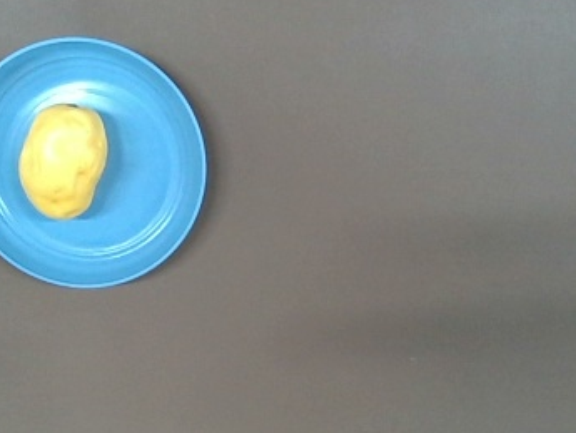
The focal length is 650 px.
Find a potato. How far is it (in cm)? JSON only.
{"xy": [65, 159], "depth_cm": 48.6}
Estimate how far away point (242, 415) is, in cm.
59.6
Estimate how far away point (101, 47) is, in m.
0.505
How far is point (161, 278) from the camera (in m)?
0.563
